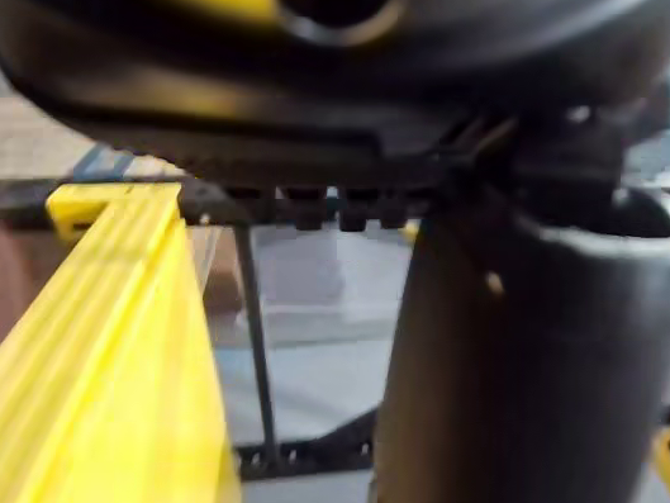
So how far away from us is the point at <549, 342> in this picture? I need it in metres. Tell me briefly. Estimated at 0.046 m.
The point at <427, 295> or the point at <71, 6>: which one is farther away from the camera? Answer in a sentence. The point at <427, 295> is further away.
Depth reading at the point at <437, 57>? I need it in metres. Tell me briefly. Roughly 0.046 m.
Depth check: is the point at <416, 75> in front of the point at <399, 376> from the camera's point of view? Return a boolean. True
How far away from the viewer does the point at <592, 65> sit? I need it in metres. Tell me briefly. About 0.048 m from the camera.
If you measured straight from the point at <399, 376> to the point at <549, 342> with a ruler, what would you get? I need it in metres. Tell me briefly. ~0.030 m
